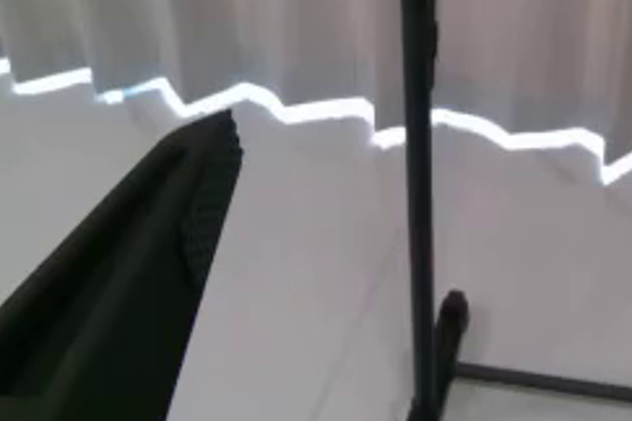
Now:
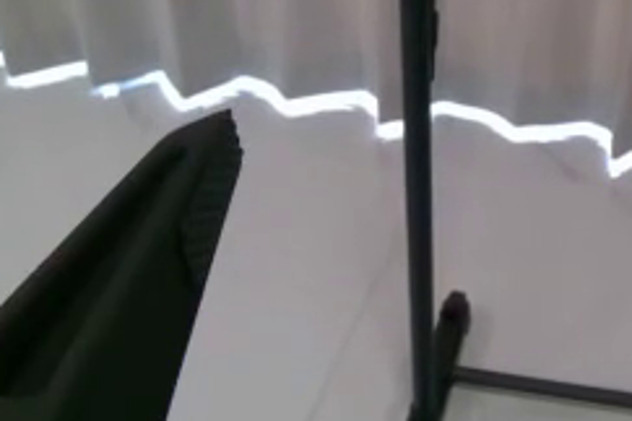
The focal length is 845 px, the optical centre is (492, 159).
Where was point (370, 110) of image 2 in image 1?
[367, 118]
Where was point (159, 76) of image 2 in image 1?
[162, 83]
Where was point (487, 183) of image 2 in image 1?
[484, 188]
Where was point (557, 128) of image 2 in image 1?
[551, 136]
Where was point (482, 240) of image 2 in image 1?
[480, 242]
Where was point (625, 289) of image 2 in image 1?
[619, 289]
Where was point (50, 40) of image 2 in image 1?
[55, 47]
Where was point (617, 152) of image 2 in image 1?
[610, 158]
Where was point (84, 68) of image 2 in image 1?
[88, 75]
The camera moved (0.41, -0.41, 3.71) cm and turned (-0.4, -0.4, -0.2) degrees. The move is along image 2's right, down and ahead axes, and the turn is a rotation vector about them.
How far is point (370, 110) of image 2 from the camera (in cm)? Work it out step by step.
In image 1: (367, 118)
Lens distortion: small
Corrected for the turn = (367, 118) rotated by (0.4, 0.4, 0.2) degrees = (373, 112)
Shift in x = 373 - 370 = 3 px, too small to triangulate
Depth: about 153.5 cm
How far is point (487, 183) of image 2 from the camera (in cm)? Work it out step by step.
In image 1: (484, 188)
Lens distortion: small
Corrected for the turn = (484, 188) rotated by (0.4, 0.4, 0.2) degrees = (490, 182)
Shift in x = 490 - 487 = 3 px, too small to triangulate
Depth: about 138.6 cm
